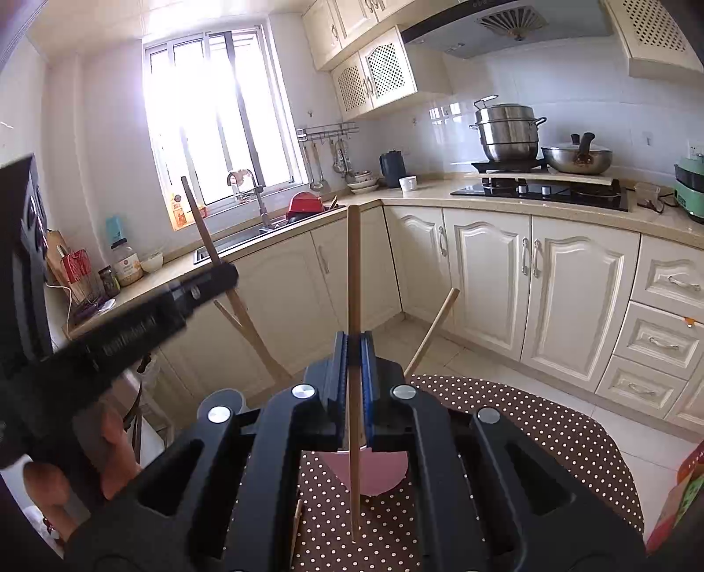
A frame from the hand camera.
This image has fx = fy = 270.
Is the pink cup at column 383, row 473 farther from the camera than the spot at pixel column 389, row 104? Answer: No
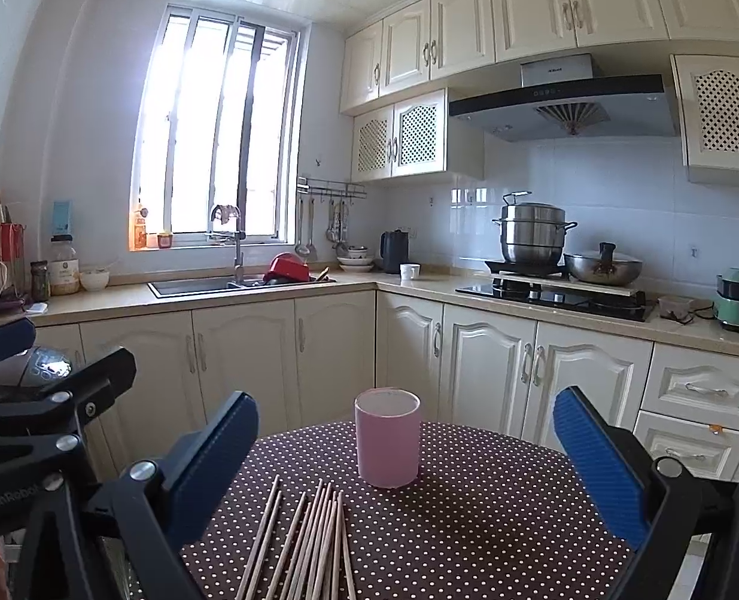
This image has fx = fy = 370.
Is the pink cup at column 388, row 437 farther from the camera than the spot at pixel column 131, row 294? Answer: No
